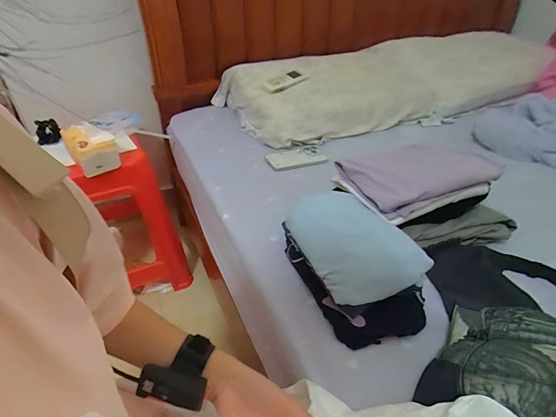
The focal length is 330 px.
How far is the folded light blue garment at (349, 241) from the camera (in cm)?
51.8
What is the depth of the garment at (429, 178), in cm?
57.2
